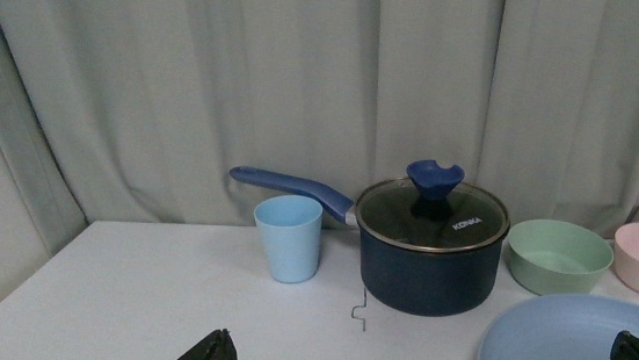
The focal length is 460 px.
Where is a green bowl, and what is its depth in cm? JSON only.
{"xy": [554, 256], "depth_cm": 59.2}
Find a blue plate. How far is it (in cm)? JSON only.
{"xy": [545, 352], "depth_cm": 43.8}
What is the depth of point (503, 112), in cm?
52.2
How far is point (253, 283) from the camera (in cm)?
54.3
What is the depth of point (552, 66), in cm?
49.4
